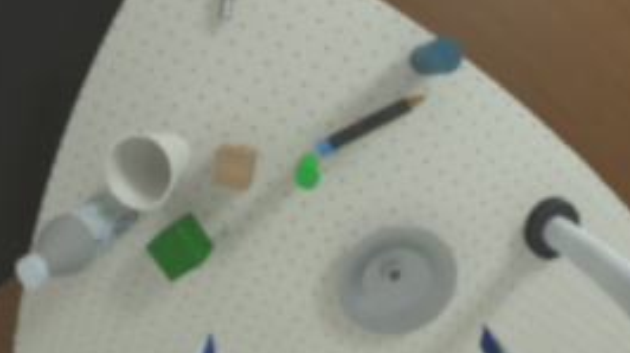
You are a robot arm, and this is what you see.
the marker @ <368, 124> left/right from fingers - right 4.7 cm
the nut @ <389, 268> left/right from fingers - right 8.0 cm
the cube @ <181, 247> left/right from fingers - left 17.1 cm
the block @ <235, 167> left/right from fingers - left 10.2 cm
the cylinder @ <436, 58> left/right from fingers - right 10.9 cm
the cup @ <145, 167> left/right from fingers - left 22.1 cm
